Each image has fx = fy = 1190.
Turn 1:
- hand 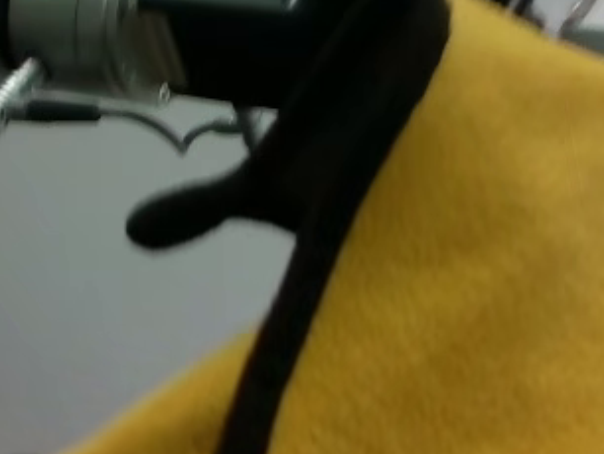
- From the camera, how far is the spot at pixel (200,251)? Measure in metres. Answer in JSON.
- {"estimate_m": 0.811}
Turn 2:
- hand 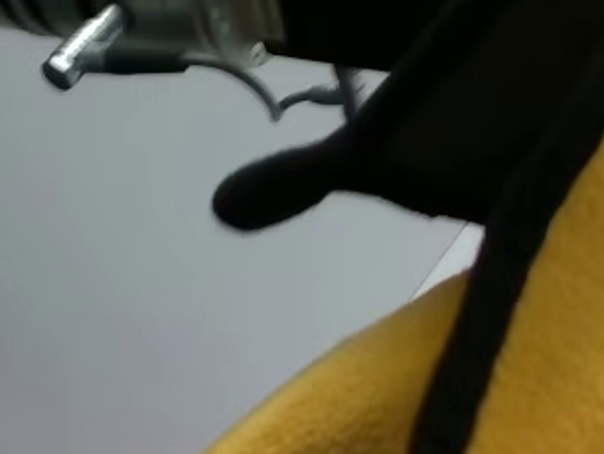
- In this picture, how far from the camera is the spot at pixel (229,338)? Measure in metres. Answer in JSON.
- {"estimate_m": 0.801}
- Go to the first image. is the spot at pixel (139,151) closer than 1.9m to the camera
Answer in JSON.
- {"estimate": true}
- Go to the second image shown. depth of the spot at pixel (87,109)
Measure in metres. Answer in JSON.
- {"estimate_m": 0.722}
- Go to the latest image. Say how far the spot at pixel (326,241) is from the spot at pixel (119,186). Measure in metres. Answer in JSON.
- {"estimate_m": 0.156}
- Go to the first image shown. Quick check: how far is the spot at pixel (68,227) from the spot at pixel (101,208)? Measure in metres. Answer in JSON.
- {"estimate_m": 0.026}
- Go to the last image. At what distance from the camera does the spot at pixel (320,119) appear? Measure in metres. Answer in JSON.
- {"estimate_m": 0.801}
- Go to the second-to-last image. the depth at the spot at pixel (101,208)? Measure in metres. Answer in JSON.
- {"estimate_m": 0.773}
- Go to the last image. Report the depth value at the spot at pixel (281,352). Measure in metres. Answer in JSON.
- {"estimate_m": 0.821}
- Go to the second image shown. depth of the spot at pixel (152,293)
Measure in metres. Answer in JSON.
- {"estimate_m": 0.767}
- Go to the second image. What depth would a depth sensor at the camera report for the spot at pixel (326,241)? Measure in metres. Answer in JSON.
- {"estimate_m": 0.818}
